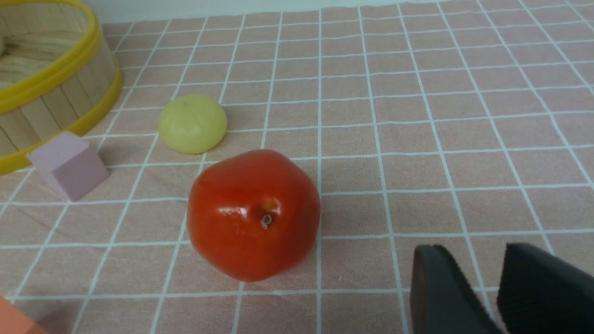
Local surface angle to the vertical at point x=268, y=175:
78°
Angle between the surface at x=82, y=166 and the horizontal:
90°
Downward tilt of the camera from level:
44°
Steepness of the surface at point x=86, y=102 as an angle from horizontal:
87°
